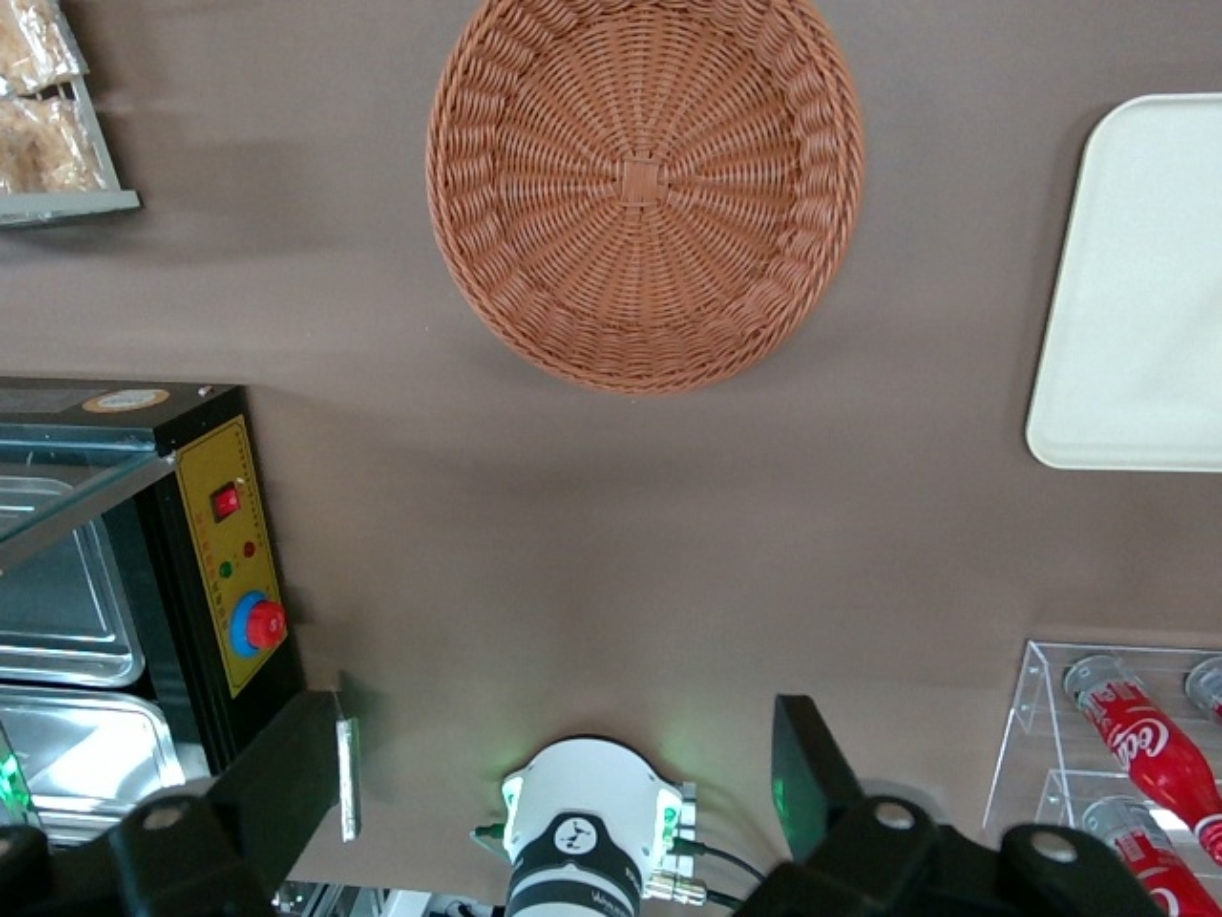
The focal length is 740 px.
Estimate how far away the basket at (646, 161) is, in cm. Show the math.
Actual span ≈ 28.9 cm
Edges: (430, 196), (858, 196)
Span in pixels = 858 - 430 = 428 px
Depth = focal length * actual span / span in pixels = 740 * 28.9 / 428 = 50.0 cm
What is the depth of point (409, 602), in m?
0.71
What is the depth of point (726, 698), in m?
0.72
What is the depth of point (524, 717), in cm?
75.3
